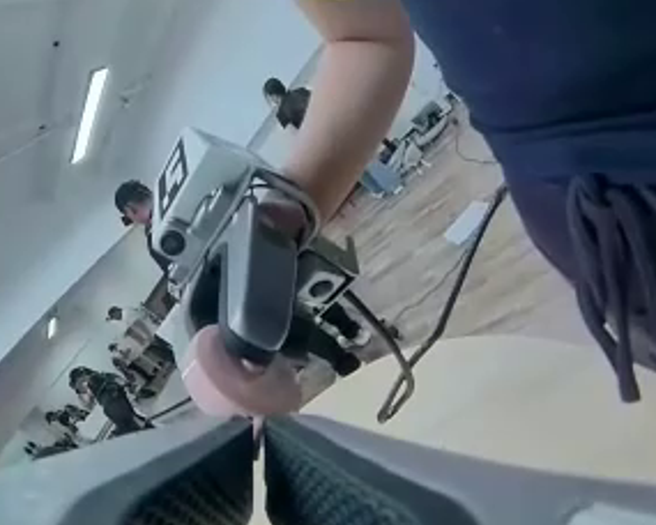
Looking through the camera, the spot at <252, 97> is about 371.5 cm away.
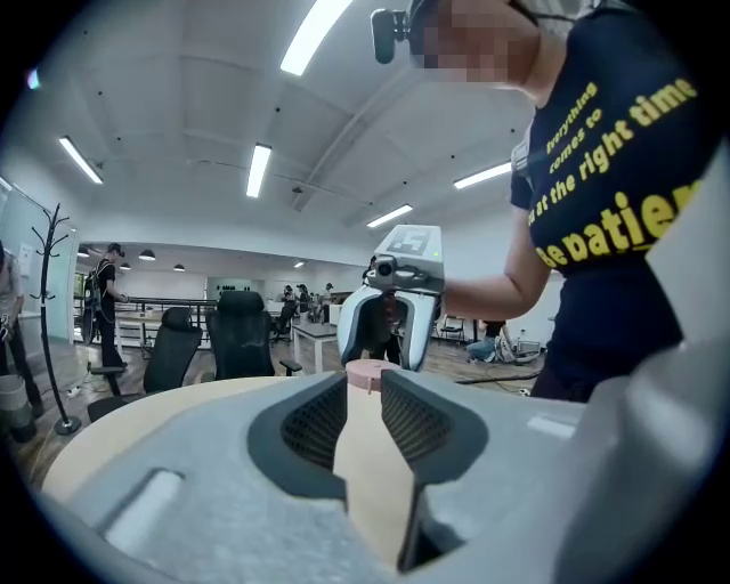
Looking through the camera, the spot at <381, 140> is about 217.8 cm away.
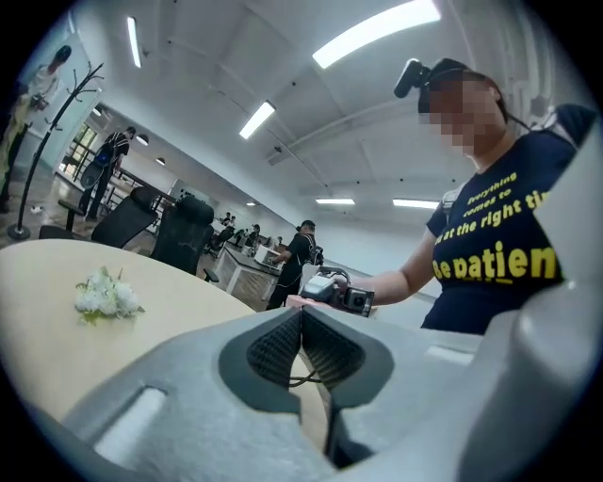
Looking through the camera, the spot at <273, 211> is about 460.1 cm away.
